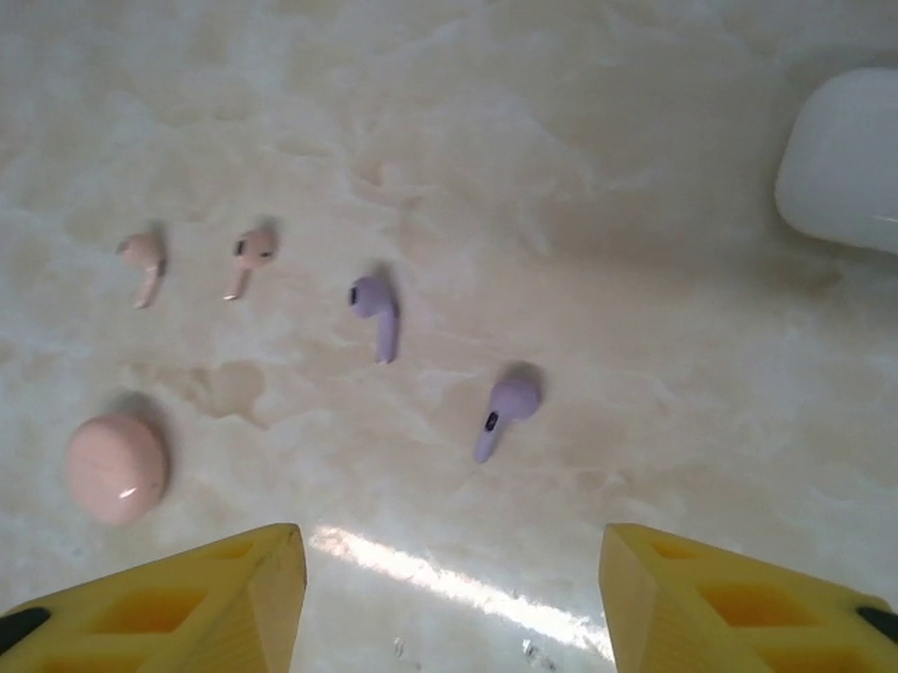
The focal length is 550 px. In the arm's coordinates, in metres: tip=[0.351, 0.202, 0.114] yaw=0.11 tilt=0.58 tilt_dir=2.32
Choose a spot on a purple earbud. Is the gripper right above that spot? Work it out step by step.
Purple earbud: at (515, 398)
Spot straight below the gripper: (559, 445)
Offset right in the picture ≈ -0.012 m
Offset up in the picture ≈ 0.017 m
Picture right, in the arm's axes = (cos(yaw), sin(yaw)) = (cos(0.11), sin(0.11)) = (0.994, 0.110)
Picture up, in the arm's axes = (-sin(yaw), cos(yaw)) = (-0.110, 0.994)
Move = offset right × picture right + offset up × picture up = -0.012 × (0.994, 0.110) + 0.017 × (-0.110, 0.994) = (-0.014, 0.016) m
Target = tip + move = (0.351, 0.202) + (-0.014, 0.016) = (0.337, 0.218) m
Distance to move = √((-0.014)² + 0.016²) = 0.021 m
Lined up (within 0.02 m)? 0.021 ≥ 0.02, so no
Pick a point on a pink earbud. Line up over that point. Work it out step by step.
Pink earbud: at (257, 246)
Spot straight below the gripper: (559, 445)
Offset right in the picture ≈ -0.116 m
Offset up in the picture ≈ 0.074 m
Picture right, in the arm's axes = (cos(yaw), sin(yaw)) = (cos(0.11), sin(0.11)) = (0.994, 0.110)
Picture up, in the arm's axes = (-sin(yaw), cos(yaw)) = (-0.110, 0.994)
Move = offset right × picture right + offset up × picture up = -0.116 × (0.994, 0.110) + 0.074 × (-0.110, 0.994) = (-0.123, 0.061) m
Target = tip + move = (0.351, 0.202) + (-0.123, 0.061) = (0.228, 0.263) m
Distance to move = √((-0.123)² + 0.061²) = 0.137 m
Lined up to begin with (within 0.02 m)? 0.137 ≥ 0.02, so no
